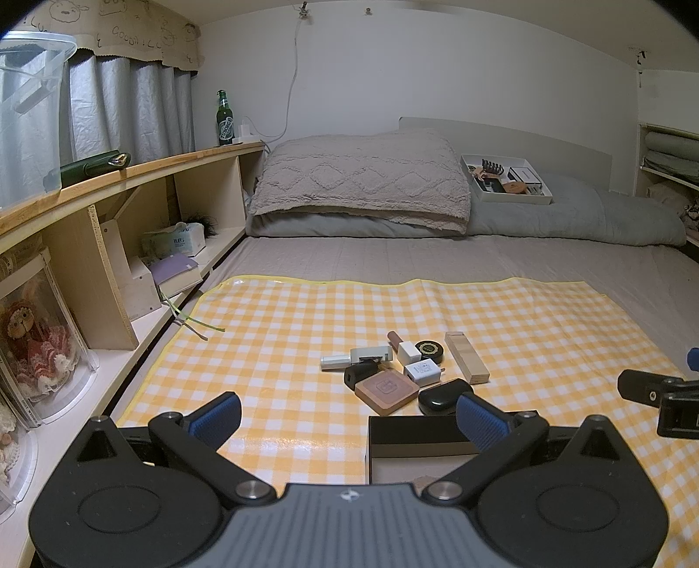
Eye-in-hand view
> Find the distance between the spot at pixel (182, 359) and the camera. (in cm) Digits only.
48.9
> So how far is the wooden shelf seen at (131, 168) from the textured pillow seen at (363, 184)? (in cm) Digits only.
70.7
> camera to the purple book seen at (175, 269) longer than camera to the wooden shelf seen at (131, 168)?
yes
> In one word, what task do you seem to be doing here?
Tidying
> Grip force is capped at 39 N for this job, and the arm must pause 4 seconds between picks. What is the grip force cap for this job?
The grip force cap is 39 N.
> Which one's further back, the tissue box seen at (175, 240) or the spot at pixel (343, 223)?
spot at pixel (343, 223)
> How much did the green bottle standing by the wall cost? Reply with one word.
Unknown
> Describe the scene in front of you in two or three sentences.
I'm facing a bed with grey bedding, and a yellow and white checked cloth is spread over the near part of it. A cluster of small items sits on the cloth beside an open box with dark sides. On the left is a light wooden shelf unit holding a doll in a clear case and other things, with a green bottle on top.
